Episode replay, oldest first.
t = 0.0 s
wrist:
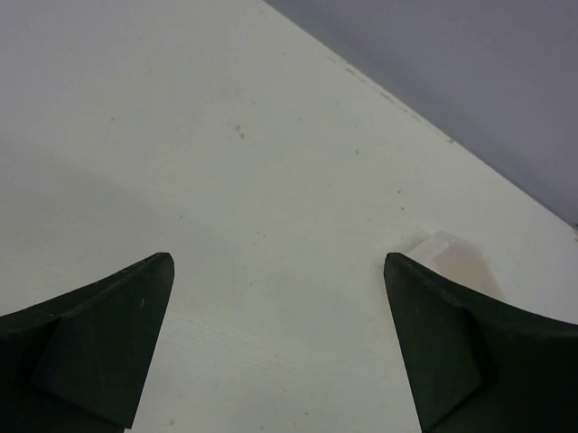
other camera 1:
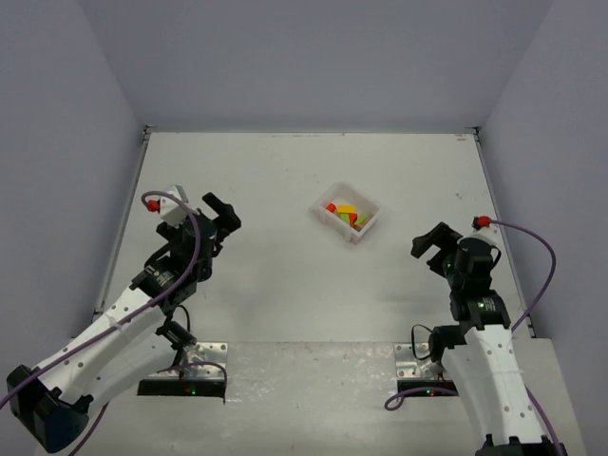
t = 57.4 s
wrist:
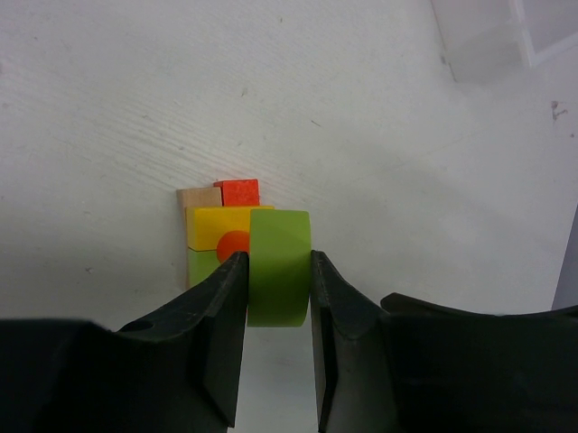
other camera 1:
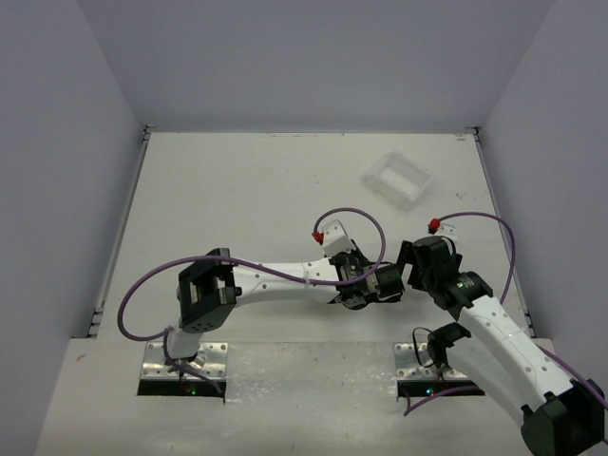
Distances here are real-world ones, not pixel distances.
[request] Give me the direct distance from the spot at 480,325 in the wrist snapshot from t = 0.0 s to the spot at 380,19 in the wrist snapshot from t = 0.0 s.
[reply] They're about 22.4 in apart.
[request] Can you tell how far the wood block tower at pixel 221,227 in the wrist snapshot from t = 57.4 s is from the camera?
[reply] It's 8.1 in away.
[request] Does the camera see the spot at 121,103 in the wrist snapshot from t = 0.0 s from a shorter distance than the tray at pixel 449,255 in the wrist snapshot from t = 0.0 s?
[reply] Yes
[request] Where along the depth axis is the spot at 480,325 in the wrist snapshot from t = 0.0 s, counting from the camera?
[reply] 2.9 in from the camera.
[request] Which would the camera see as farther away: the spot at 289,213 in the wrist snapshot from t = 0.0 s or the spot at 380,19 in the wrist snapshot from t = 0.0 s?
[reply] That's the spot at 380,19 in the wrist snapshot from t = 0.0 s.
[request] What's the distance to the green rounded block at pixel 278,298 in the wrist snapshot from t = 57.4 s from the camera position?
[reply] Looks like 5.3 in.
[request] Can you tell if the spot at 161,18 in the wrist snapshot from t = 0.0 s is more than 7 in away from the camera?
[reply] Yes
